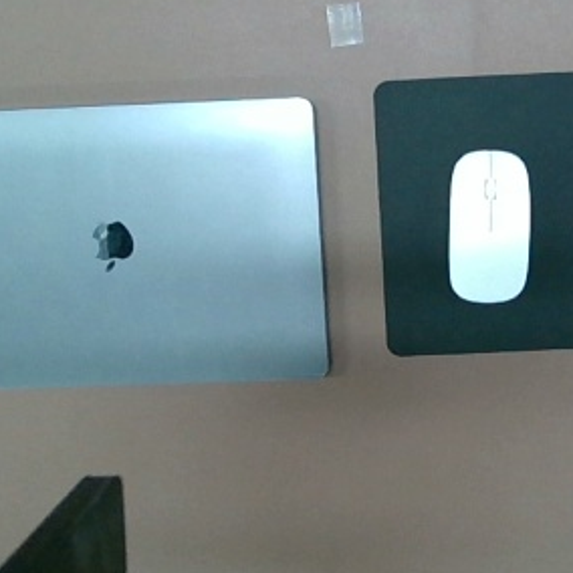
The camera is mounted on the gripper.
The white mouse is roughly 5.8 centimetres across.
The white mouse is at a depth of 57.7 centimetres.
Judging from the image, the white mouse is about 11.5 centimetres long.
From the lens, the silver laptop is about 58.1 centimetres away.
